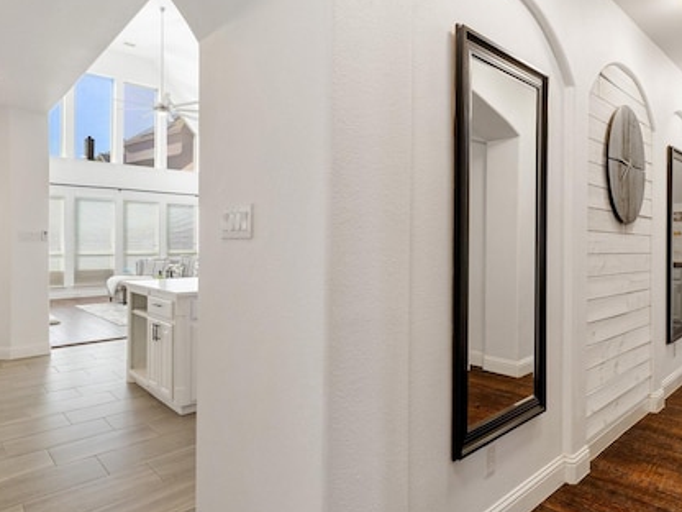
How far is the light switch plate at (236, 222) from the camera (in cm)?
174.9
